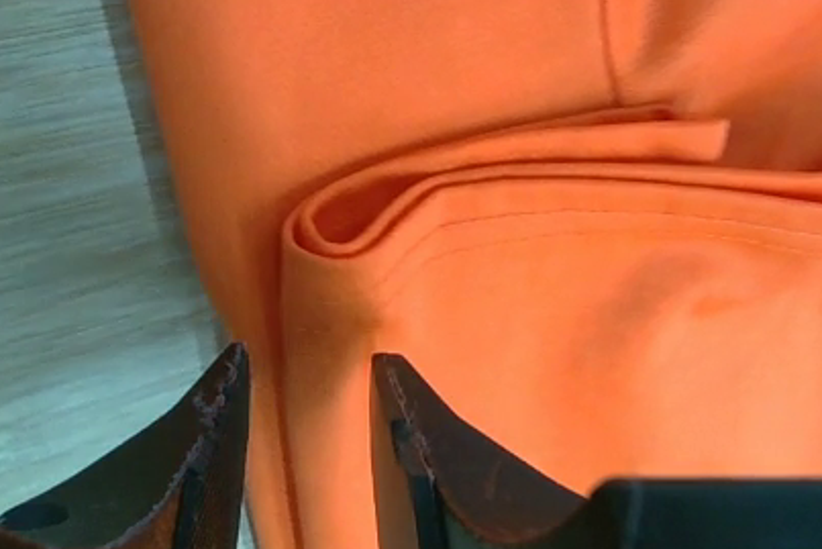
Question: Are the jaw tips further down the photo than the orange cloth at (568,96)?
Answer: yes

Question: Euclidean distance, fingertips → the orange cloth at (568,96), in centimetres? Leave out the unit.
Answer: 7.6

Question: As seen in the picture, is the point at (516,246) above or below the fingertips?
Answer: above

